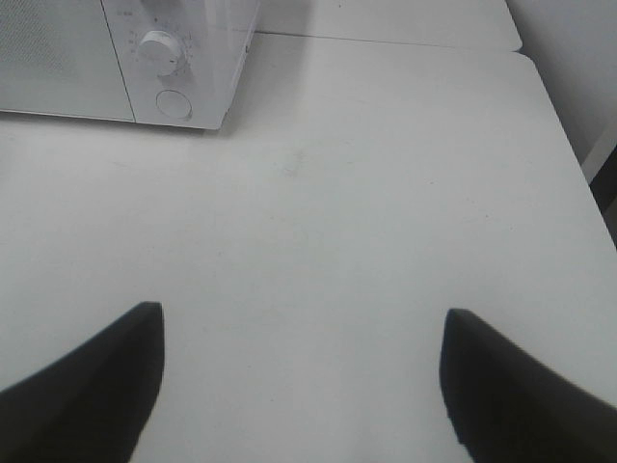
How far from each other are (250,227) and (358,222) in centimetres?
10.2

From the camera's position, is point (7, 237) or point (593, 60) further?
point (593, 60)

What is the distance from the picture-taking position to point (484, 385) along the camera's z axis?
0.329 feet

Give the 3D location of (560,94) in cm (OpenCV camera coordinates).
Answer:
(34.2, -16.3, 66.1)

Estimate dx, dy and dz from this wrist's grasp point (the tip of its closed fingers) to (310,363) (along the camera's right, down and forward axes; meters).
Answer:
(0.001, 0.080, 0.239)

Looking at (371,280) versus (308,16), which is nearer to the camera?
(371,280)

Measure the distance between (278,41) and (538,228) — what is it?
1.372 feet

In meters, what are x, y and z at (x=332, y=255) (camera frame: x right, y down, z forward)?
(0.021, 0.037, 0.428)

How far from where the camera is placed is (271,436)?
32.4 centimetres

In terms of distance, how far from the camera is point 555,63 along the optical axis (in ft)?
2.206

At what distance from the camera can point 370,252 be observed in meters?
0.432

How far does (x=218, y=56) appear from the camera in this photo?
0.481 metres

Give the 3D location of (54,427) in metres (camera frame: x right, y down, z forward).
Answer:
(-0.035, 0.029, 0.066)

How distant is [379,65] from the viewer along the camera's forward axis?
640 millimetres

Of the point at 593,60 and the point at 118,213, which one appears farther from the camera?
the point at 593,60

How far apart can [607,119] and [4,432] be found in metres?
0.667

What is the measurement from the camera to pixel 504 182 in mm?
499

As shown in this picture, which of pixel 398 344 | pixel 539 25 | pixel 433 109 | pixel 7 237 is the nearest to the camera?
pixel 398 344

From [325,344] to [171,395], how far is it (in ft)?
0.382

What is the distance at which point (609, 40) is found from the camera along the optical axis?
0.571 meters

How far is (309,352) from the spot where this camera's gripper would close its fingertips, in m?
0.256

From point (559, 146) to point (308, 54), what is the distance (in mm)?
330

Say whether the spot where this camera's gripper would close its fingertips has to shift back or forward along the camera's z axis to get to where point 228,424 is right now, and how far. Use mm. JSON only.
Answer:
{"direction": "forward", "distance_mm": 209}

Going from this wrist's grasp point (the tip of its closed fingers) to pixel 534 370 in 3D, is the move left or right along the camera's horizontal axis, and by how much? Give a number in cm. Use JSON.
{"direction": "right", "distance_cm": 4.2}

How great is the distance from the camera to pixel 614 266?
43.1cm

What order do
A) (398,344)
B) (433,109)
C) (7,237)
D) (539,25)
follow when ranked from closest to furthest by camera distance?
(398,344), (7,237), (433,109), (539,25)

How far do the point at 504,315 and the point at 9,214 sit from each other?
17.60 inches
